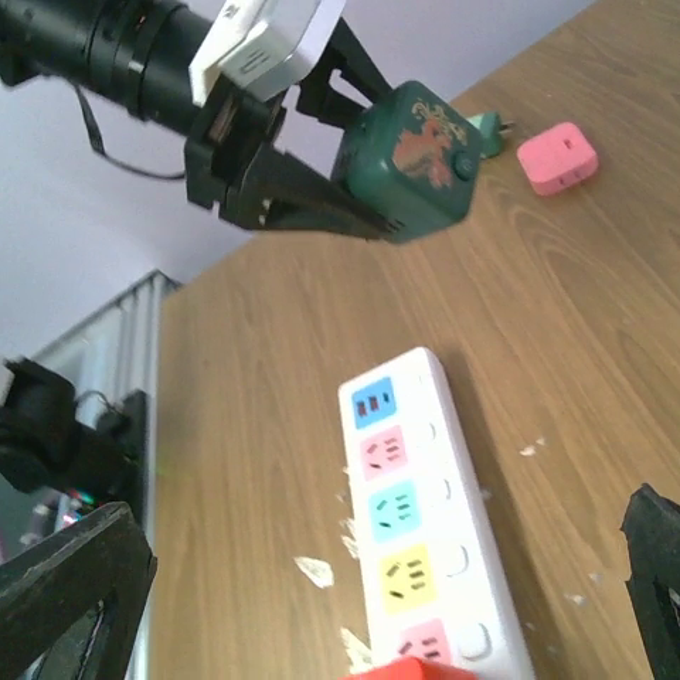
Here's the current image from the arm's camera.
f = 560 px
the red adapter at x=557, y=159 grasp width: 5.4 centimeters.
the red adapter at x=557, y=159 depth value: 46.7 centimeters.
